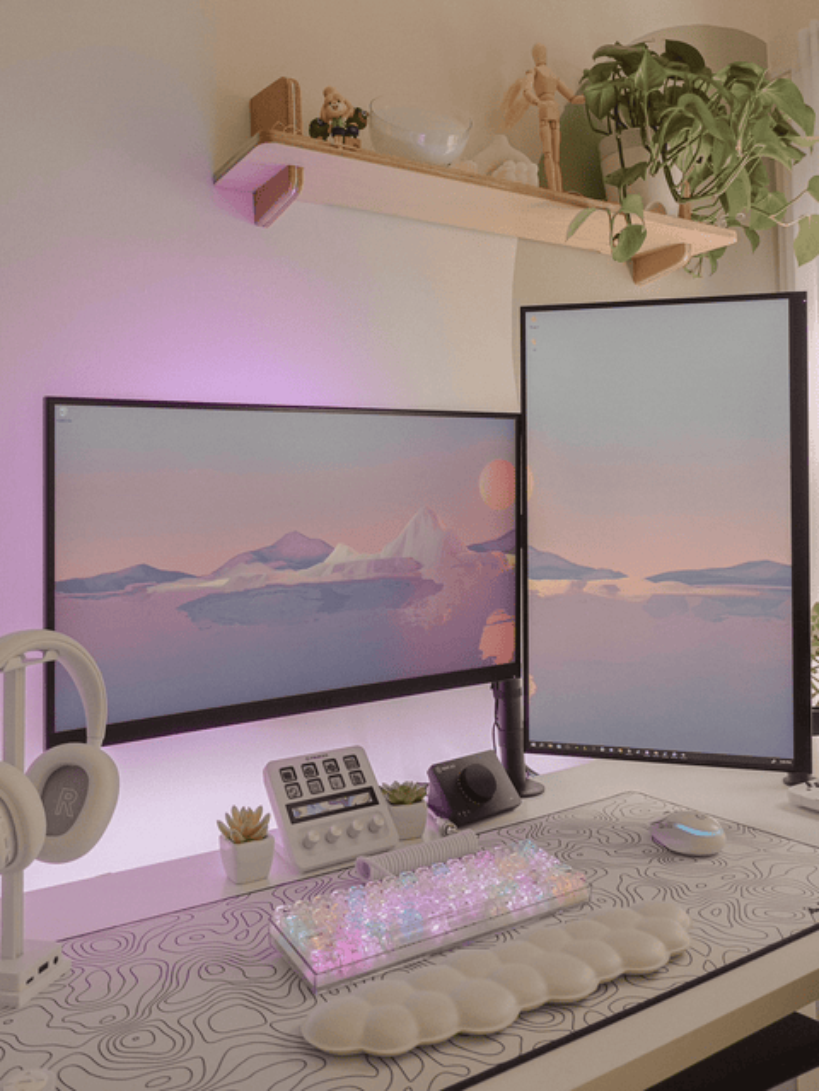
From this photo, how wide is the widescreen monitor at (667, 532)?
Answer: roughly 0.33 metres
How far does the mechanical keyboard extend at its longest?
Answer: roughly 0.29 metres
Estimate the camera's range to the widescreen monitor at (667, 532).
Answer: roughly 1.48 metres
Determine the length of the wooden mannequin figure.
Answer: roughly 0.19 metres
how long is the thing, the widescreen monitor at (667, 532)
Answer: roughly 0.55 metres
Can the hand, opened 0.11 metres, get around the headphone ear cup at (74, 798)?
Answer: yes
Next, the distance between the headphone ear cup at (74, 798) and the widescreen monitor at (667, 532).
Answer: roughly 0.75 metres
